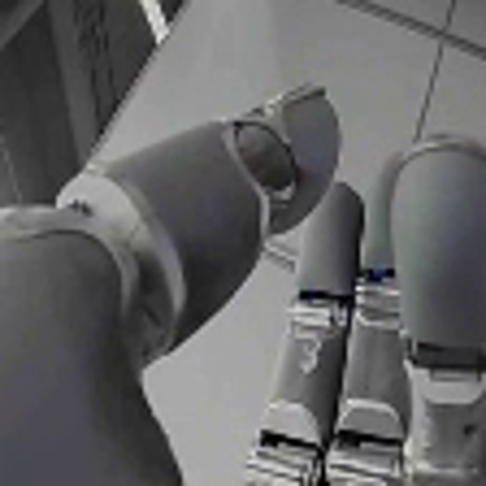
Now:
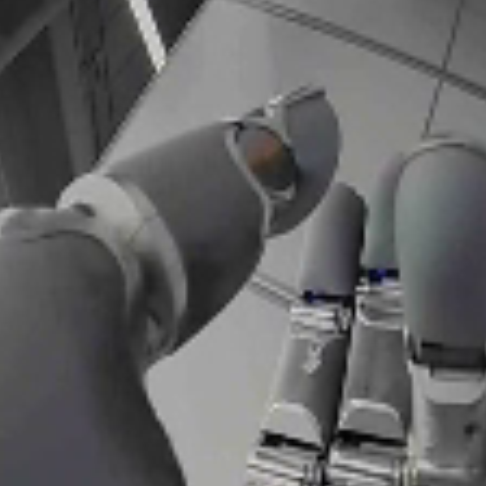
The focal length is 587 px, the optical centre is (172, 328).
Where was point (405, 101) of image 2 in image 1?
[407, 67]
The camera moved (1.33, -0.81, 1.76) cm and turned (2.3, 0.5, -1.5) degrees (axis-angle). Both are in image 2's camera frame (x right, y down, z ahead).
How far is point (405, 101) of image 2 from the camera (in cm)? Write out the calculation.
Match in image 1: (407, 67)
Lens distortion: too large to triangulate
Estimated depth ≈ 149.6 cm
